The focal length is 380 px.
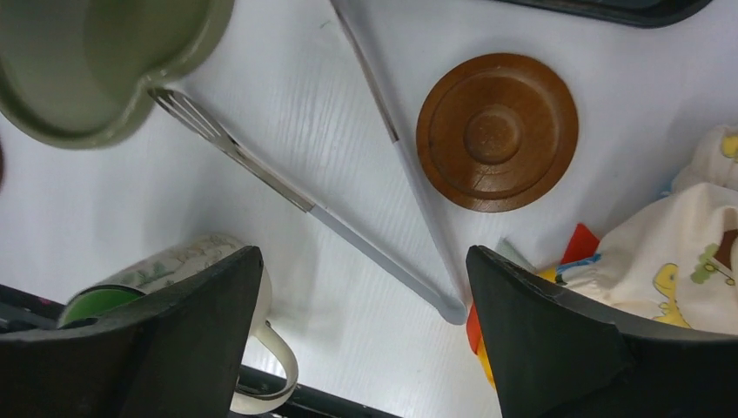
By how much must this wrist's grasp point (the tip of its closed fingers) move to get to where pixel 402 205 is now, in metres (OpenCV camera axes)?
(0.029, -0.021, 0.144)

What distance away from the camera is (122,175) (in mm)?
330

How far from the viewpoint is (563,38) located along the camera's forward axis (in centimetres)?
24.9

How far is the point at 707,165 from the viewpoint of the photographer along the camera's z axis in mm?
218

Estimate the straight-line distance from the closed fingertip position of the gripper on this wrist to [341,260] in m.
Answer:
0.167

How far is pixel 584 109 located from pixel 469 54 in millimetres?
87

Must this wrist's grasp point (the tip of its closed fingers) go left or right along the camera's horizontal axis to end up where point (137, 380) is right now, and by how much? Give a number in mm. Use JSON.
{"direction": "left", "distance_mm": 41}

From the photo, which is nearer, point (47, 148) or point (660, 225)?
point (660, 225)

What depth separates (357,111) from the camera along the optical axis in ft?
0.928

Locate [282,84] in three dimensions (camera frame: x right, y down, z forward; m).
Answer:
(-0.065, -0.096, 0.288)

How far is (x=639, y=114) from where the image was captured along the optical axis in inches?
9.89

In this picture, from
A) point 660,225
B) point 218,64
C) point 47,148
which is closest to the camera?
point 660,225

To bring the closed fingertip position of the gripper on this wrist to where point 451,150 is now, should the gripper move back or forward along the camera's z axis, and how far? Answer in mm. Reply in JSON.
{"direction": "forward", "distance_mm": 120}

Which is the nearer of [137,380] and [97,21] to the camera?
[137,380]

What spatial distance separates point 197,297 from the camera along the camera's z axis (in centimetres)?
9.4

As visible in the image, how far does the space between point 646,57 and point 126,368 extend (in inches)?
12.33

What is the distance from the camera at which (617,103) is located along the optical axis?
252 millimetres

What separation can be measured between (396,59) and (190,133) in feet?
0.586

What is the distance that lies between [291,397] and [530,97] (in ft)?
1.079

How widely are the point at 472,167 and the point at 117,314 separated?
9.27 inches

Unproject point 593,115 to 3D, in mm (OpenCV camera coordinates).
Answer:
(155, -65, 256)

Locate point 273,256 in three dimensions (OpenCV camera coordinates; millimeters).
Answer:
(-80, 40, 323)

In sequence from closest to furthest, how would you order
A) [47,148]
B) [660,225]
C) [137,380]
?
1. [137,380]
2. [660,225]
3. [47,148]

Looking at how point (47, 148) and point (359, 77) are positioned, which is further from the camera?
point (47, 148)

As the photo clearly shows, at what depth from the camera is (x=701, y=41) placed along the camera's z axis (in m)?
0.236

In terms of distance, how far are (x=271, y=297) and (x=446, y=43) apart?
0.248 metres

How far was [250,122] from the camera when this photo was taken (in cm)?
29.9
